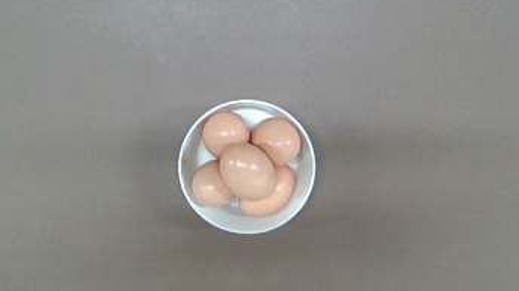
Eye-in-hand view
- Between the bowl at pixel (228, 217) and the egg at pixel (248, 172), which one is actually smaller?
= egg
- What displacement of the bowl at pixel (228, 217), in camera-frame left/right, up/down and forward/back, would make it coincide with the egg at pixel (248, 172)? (in inches)
= right 0.7, up 1.7, back 1.2
